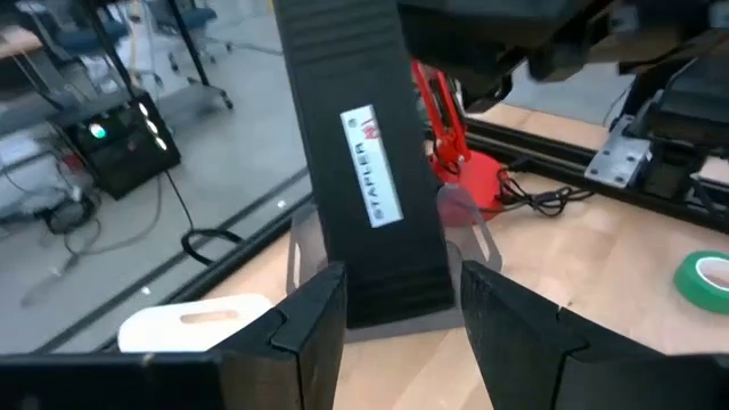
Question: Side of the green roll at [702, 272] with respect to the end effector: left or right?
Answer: right

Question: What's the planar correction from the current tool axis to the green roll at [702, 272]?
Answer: right 32.1 centimetres, then down 12.8 centimetres

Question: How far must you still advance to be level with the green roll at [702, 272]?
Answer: 22.3 centimetres

